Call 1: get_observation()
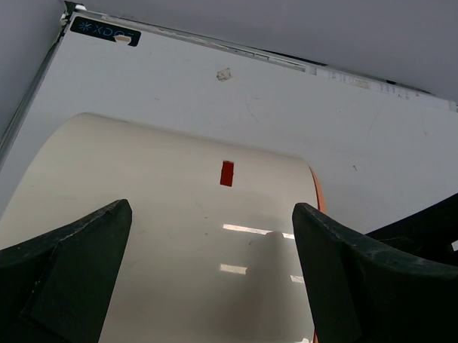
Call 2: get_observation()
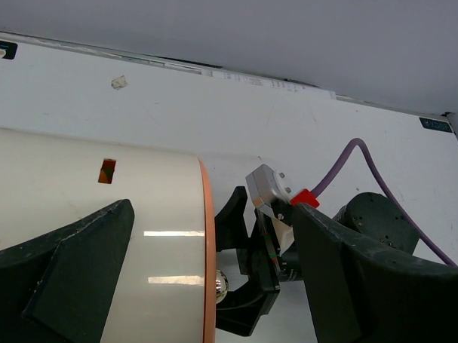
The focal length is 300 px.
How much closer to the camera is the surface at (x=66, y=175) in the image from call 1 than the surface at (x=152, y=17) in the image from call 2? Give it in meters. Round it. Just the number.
0.33
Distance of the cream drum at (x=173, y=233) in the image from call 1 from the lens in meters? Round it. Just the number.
0.15
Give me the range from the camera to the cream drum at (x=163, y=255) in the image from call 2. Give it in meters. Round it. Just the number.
0.14
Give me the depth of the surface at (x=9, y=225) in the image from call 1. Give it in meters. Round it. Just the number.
0.14
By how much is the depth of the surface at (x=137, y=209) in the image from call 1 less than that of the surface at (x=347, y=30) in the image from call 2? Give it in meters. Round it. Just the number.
0.40
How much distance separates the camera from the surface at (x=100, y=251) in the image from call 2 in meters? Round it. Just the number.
0.11
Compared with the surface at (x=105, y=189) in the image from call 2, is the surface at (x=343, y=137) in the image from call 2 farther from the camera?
yes
